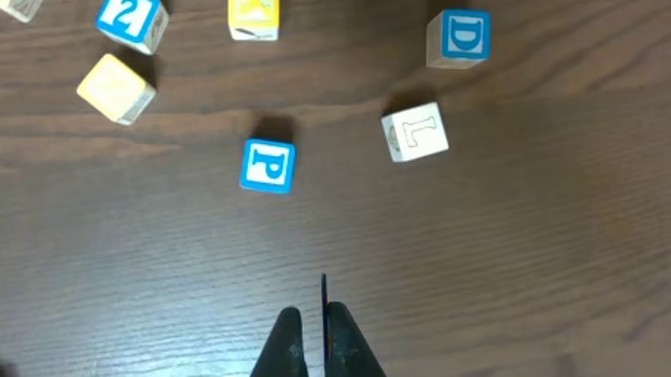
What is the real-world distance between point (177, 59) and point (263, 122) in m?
0.070

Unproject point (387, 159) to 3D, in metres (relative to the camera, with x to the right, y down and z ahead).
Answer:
(0.035, -0.020, 0.329)

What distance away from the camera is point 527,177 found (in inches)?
13.57

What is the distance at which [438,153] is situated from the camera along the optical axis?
13.17 inches

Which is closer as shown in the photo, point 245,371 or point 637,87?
point 245,371

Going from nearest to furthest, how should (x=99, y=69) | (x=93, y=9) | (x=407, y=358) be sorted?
(x=99, y=69), (x=93, y=9), (x=407, y=358)

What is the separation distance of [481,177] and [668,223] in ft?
0.477

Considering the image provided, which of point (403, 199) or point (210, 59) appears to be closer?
point (210, 59)

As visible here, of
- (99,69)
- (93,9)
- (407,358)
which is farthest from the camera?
(407,358)

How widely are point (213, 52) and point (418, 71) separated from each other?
0.457ft

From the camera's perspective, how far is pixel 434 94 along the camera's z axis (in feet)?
1.091

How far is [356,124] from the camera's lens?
325 mm

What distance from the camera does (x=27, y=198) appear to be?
0.295m

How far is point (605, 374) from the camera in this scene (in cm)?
35.9

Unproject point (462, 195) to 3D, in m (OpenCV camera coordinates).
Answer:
(0.087, 0.004, 0.338)

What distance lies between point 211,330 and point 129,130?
0.143 m

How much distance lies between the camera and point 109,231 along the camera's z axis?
11.94 inches

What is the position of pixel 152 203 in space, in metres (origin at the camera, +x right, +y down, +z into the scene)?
(-0.120, 0.010, 0.307)

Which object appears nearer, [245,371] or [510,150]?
[245,371]

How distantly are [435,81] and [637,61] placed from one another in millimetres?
151

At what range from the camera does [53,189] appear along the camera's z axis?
29.7 cm

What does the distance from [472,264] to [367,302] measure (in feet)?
0.255

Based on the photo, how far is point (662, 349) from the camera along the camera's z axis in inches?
14.37
